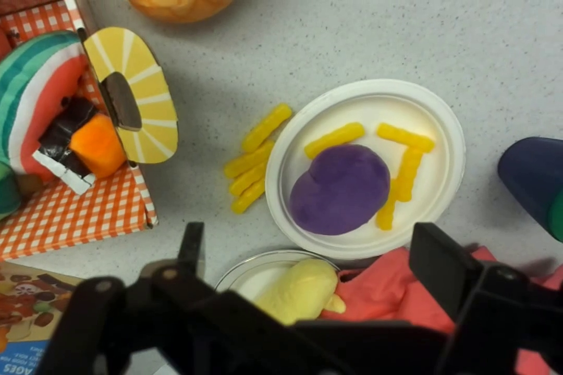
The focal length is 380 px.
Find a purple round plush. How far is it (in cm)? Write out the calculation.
Pixel: (339, 194)
Edge pixels: (304, 229), (375, 153)
Size in pixels = √((375 − 304)² + (229 − 153)²) = 104 px
Actual size ≈ 8.5 cm
Depth = focal length × actual size ÷ size in pixels = 380 × 8.5 ÷ 104 = 31.1 cm
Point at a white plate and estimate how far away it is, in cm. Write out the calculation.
Pixel: (371, 102)
Edge pixels: (283, 232), (445, 103)
Size in pixels = √((445 − 283)² + (232 − 103)²) = 207 px
Actual size ≈ 17.9 cm
Depth = focal length × actual size ÷ size in pixels = 380 × 17.9 ÷ 207 = 32.9 cm
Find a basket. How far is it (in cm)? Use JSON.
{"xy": [63, 220], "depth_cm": 28.7}
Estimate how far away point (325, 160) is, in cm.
30.0
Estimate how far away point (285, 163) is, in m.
0.343
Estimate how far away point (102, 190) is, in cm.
30.5
